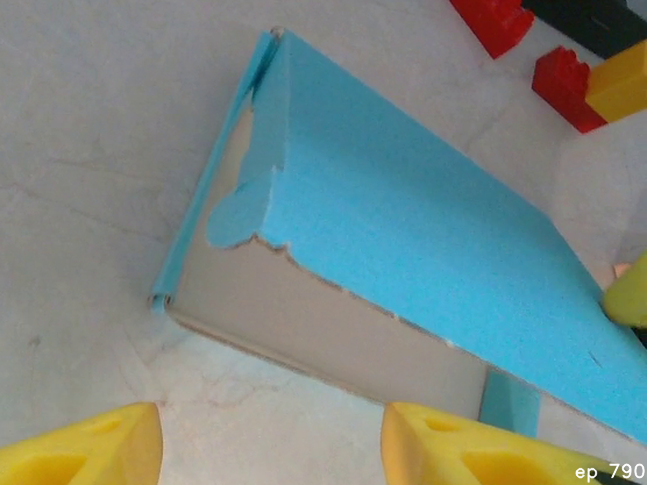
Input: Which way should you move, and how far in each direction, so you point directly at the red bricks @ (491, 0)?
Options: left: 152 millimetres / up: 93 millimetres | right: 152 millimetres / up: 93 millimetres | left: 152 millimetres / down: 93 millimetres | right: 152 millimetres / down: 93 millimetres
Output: right: 152 millimetres / up: 93 millimetres
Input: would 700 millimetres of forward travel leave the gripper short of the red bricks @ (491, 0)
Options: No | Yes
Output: No
